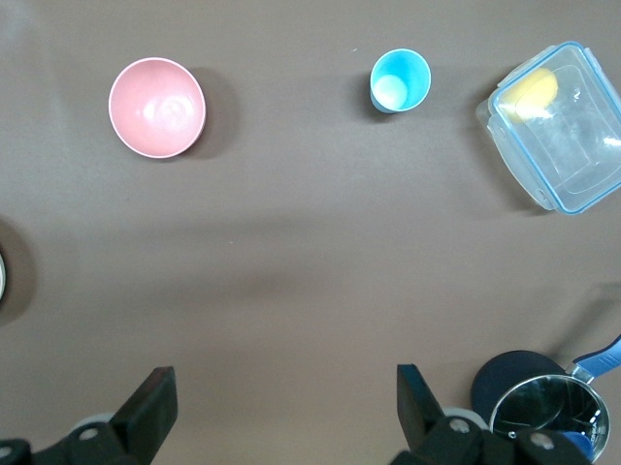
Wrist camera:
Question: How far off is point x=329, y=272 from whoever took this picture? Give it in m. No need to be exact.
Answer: Approximately 0.60 m.

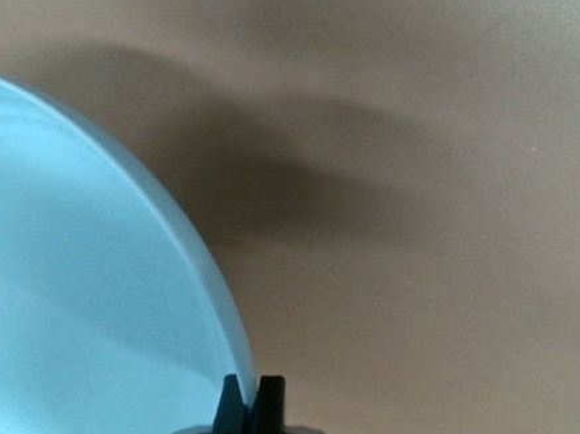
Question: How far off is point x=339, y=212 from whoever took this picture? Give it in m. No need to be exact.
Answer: Approximately 0.25 m.

